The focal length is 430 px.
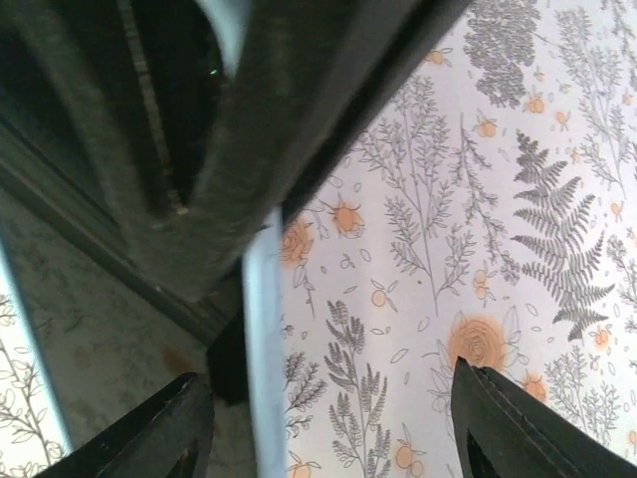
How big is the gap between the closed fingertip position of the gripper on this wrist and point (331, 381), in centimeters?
13.6

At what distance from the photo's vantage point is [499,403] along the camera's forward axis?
0.250ft

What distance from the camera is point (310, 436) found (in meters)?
0.216

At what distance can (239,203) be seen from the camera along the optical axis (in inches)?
2.48

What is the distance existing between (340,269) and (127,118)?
0.179 m

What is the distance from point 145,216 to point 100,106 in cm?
1.9

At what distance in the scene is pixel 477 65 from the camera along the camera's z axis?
0.301 meters

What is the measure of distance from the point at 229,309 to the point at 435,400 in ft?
0.647

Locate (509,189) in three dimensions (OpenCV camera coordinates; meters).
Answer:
(0.134, -0.035, 0.296)

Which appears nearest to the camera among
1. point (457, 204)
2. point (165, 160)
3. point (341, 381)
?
point (165, 160)

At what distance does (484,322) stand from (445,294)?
0.035 meters

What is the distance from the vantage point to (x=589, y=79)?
35.2 cm

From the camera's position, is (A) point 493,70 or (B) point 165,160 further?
(A) point 493,70

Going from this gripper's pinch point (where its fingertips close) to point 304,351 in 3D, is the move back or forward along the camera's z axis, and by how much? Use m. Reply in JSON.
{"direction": "forward", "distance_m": 0.126}

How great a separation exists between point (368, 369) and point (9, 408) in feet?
0.534

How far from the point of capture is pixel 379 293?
0.798ft

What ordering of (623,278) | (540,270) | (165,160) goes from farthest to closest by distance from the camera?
(623,278) → (540,270) → (165,160)

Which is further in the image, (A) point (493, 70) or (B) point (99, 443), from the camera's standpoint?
(A) point (493, 70)

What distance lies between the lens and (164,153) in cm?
7.2

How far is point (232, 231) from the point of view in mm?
68

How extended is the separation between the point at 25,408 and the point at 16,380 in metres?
0.012

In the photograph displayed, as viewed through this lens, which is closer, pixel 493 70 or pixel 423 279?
pixel 423 279

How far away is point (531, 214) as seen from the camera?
301 mm

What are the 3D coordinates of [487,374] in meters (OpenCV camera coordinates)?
(0.035, 0.028, 0.087)

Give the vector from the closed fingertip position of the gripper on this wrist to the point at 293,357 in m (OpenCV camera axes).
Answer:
(-0.018, 0.025, 0.124)

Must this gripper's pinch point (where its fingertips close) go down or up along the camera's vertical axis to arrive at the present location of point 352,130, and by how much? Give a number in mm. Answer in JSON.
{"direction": "up", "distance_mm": 51}

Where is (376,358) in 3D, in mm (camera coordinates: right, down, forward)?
(33, 66, 237)
